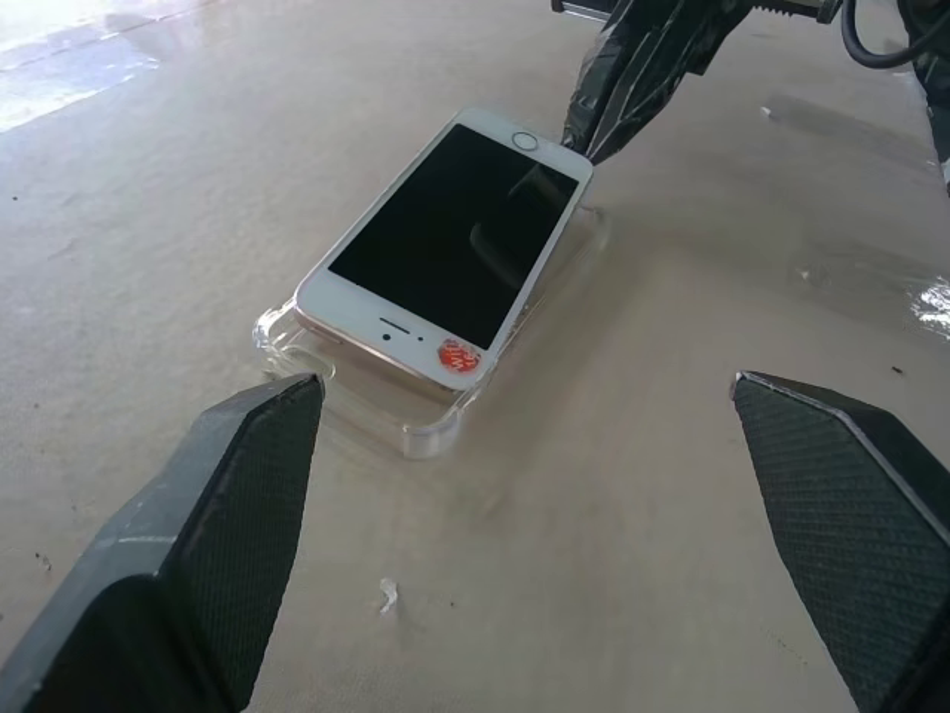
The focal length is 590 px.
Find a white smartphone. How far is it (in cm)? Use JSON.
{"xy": [426, 282], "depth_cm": 16.7}
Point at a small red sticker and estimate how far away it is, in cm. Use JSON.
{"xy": [456, 357], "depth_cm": 15.5}
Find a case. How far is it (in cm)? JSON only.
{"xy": [383, 404], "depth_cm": 14.9}
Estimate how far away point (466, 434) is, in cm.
14.8
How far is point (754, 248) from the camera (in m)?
0.221
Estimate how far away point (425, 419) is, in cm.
14.9
